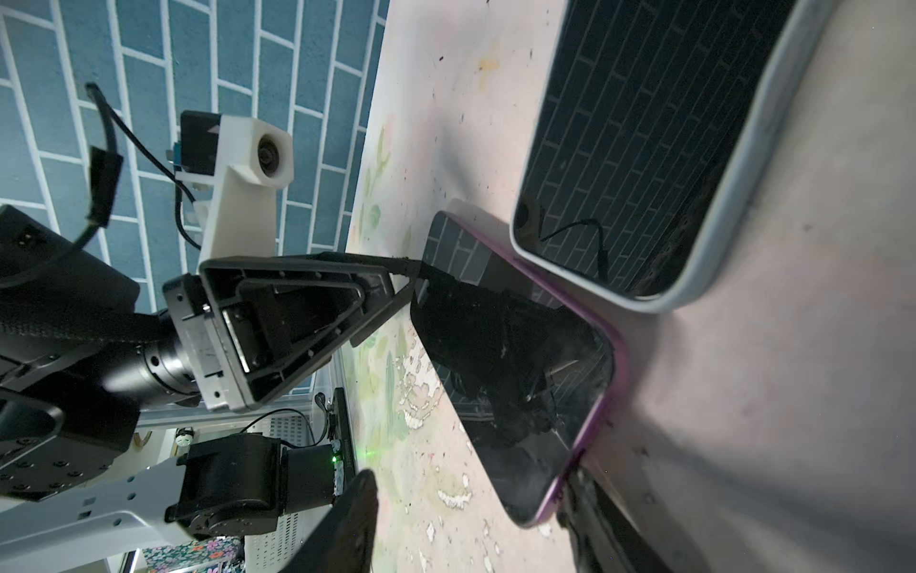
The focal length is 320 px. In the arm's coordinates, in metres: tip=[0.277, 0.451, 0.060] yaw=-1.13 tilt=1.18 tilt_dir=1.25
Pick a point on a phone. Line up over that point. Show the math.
Phone: at (523, 359)
Spot straight below the gripper: (535, 470)
Error right in the picture ≈ -0.003 m
Error up in the picture ≈ 0.035 m
Picture right, in the arm's axes = (cos(yaw), sin(yaw)) = (cos(-1.13), sin(-1.13)) = (0.427, -0.904)
Picture up, in the arm's axes = (-sin(yaw), cos(yaw)) = (0.904, 0.427)
Move = error right × picture right + error up × picture up = -0.003 × (0.427, -0.904) + 0.035 × (0.904, 0.427) = (0.030, 0.018) m
Goal = tip + move = (0.277, 0.451) + (0.030, 0.018) = (0.307, 0.469) m
Distance to move = √(0.030² + 0.018²) = 0.035 m
Lined up to begin with (within 0.02 m)? 0.035 ≥ 0.02, so no
